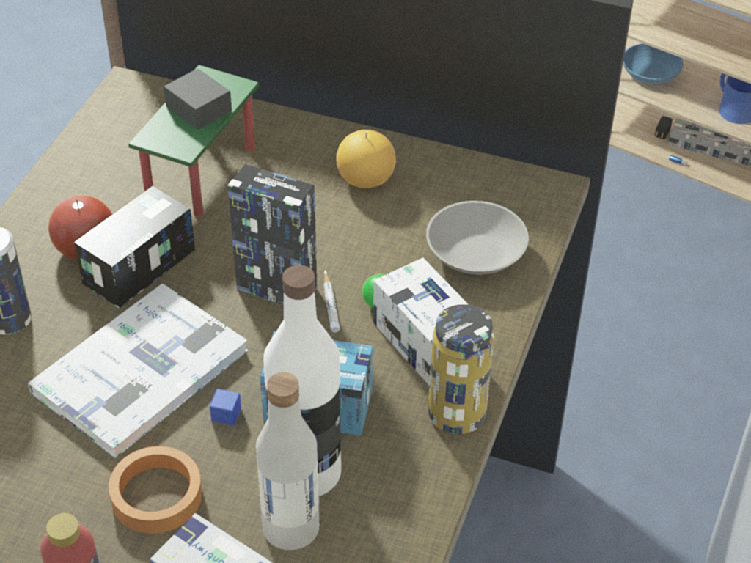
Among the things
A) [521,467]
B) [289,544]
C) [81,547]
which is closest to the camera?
[81,547]

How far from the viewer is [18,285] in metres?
1.633

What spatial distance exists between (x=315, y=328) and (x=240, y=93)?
0.568 metres

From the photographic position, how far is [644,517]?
2.363 metres

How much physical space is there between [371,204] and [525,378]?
56.5 cm

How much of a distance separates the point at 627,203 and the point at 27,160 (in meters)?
1.266

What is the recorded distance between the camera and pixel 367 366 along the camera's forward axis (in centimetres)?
154.4

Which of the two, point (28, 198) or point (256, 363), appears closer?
point (256, 363)

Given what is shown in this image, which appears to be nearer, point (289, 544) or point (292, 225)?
point (289, 544)

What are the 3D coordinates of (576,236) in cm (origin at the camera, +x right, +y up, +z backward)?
(29.0, 6.5, -203.2)

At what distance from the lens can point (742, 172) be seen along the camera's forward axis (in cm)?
297.5

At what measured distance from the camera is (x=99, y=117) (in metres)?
1.963

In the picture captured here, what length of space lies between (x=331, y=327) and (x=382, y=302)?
0.249 feet

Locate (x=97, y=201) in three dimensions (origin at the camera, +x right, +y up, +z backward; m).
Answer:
(-0.343, 0.098, -1.739)

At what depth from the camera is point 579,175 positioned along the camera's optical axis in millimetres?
1888

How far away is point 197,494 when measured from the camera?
149.0 cm

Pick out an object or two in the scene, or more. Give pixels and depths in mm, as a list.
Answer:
- box (270,229): 1629 mm
- bowl (477,237): 1796 mm

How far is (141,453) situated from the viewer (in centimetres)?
152.2
